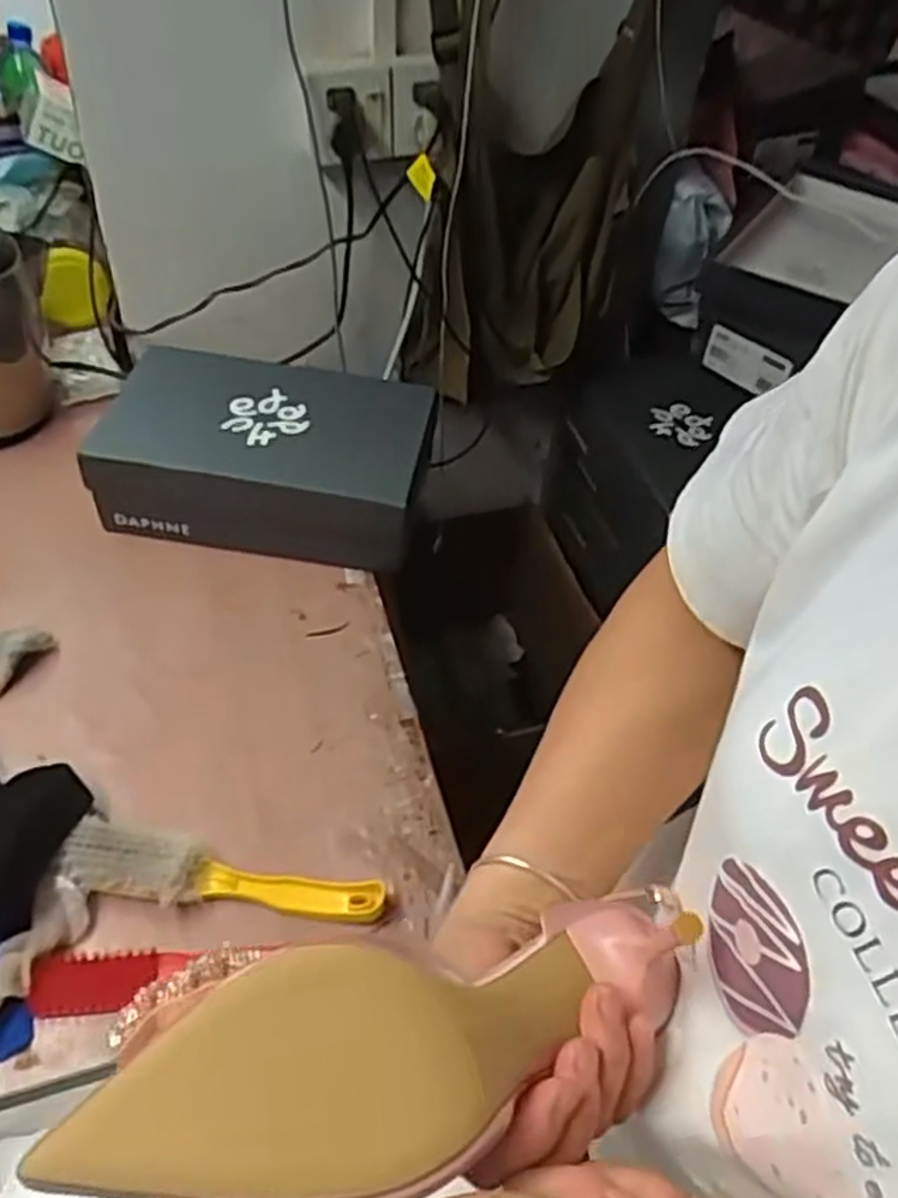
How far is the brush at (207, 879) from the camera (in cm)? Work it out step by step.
Opposite edges: (64, 845), (379, 920)
Physical size across the view ≈ 22.6 cm
Apparent size = √((379 - 64)² + (920 - 845)²) = 324 px
Focal length ≈ 890 px
Distance = focal length · physical size / apparent size = 890 · 22.6 / 324 = 62.1 cm
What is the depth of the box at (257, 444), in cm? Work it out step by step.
Opposite edges: (85, 437), (419, 489)
Physical size across the view ≈ 33.2 cm
Apparent size = √((419 - 85)² + (489 - 437)²) = 338 px
Distance = focal length · physical size / apparent size = 890 · 33.2 / 338 = 87.4 cm
